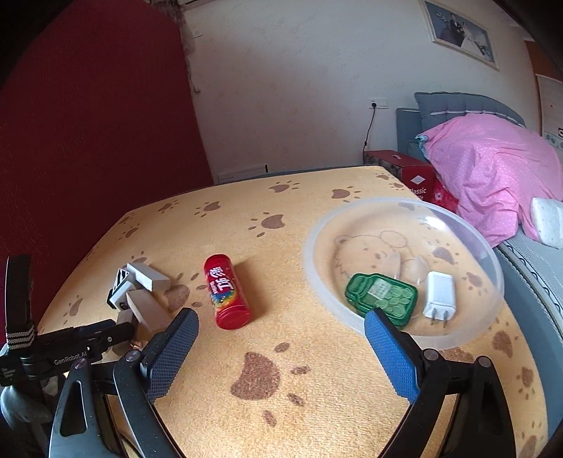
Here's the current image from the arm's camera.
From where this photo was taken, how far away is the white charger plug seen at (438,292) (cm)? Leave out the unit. 15.4
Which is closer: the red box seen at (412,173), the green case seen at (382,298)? green case
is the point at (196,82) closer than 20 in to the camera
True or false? false
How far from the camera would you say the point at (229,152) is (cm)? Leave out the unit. 151.4
